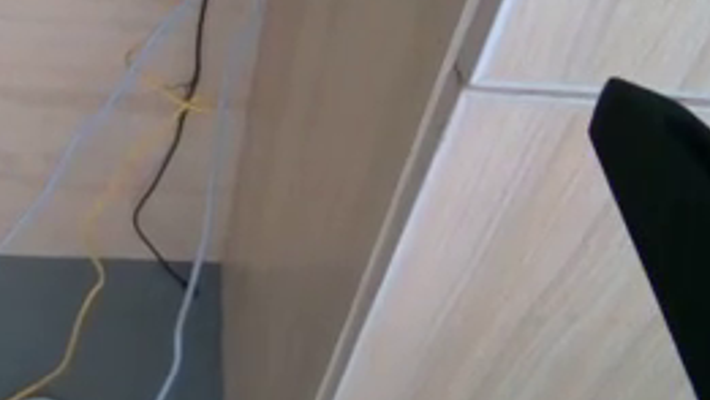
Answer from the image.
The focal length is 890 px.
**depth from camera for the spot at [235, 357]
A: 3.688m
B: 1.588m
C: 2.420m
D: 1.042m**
D

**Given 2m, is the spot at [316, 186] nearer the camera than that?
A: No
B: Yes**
B

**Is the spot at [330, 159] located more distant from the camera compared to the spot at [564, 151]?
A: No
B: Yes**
B

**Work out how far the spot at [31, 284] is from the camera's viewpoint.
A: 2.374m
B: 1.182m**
B

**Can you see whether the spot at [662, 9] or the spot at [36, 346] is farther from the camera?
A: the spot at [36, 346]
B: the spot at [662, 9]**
A

